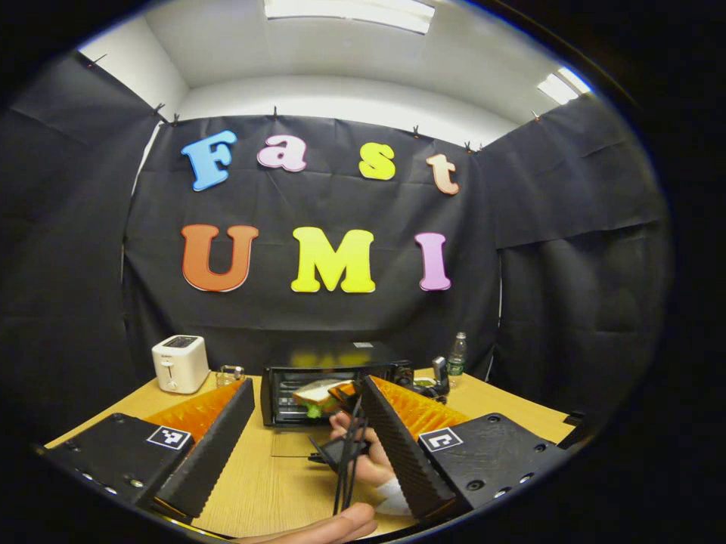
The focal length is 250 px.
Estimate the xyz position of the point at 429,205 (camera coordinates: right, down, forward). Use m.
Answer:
(0.332, -0.359, 1.096)

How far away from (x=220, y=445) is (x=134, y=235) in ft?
3.540

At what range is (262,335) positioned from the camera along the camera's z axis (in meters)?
0.810

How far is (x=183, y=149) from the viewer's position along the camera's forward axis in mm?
760

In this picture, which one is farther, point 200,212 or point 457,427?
point 200,212

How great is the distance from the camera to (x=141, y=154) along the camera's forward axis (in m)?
0.597

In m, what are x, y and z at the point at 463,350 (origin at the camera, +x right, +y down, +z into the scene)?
(0.327, 0.268, 0.676)

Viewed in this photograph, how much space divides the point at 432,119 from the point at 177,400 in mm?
1959

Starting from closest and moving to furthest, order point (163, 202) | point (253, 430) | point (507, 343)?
point (253, 430)
point (163, 202)
point (507, 343)

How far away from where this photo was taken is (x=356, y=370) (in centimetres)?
45.9

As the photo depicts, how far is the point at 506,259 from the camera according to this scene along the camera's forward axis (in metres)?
1.080

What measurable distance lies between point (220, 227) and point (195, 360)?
593 millimetres

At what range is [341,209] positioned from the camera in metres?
1.006

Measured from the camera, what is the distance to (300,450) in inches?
13.66

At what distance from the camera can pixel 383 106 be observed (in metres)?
1.190

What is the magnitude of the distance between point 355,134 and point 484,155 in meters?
0.776

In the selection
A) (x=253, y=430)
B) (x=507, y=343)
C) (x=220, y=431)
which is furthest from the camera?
(x=507, y=343)

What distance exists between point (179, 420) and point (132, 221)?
109.9 cm

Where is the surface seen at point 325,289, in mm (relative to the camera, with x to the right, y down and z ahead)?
(-144, 78, 924)

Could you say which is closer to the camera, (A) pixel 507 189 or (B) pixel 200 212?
(B) pixel 200 212

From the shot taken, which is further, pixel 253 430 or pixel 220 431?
pixel 253 430

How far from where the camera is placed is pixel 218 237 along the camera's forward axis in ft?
2.660

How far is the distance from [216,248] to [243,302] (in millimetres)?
268
